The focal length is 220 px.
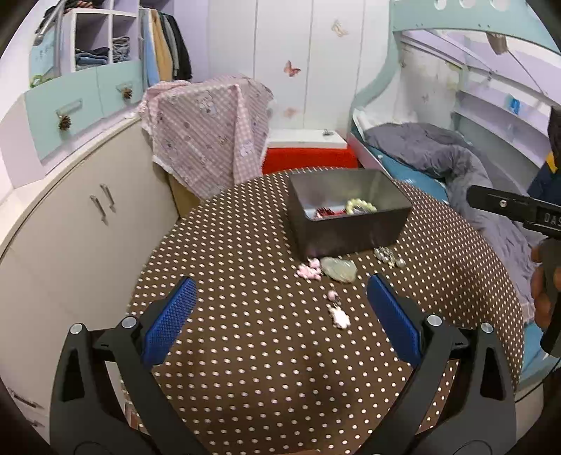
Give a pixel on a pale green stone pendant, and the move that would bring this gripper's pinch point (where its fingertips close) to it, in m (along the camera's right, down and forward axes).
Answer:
(339, 269), offset (0.065, 0.024, 0.103)

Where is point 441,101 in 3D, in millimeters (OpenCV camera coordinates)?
(1486, -1076, 1386)

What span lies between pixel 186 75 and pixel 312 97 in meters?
0.933

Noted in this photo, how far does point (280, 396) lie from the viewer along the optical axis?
13.4cm

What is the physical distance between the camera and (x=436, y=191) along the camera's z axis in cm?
91.4

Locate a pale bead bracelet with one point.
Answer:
[360,206]

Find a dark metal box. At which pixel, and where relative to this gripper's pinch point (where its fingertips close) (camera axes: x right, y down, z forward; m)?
(345, 223), offset (0.067, -0.027, 0.090)

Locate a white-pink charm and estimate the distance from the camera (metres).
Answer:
(339,315), 0.191 metres

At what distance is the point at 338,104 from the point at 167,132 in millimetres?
1265

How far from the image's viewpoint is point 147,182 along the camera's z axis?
2.845ft

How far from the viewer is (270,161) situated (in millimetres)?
1421

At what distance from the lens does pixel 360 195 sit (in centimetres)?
32.0

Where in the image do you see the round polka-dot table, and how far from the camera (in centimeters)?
(245, 350), 16.7 centimeters

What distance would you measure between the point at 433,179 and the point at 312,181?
1110 millimetres

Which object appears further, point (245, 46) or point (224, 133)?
point (245, 46)

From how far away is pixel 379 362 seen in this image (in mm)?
153

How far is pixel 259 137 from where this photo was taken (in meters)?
1.260

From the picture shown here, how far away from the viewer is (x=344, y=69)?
4.318ft

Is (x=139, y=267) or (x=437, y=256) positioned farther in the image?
(x=139, y=267)

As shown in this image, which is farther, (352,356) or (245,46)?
(245,46)

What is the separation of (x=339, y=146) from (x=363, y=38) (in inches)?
36.68

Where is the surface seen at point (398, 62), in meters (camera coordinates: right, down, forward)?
(0.939, -1.251, 1.225)
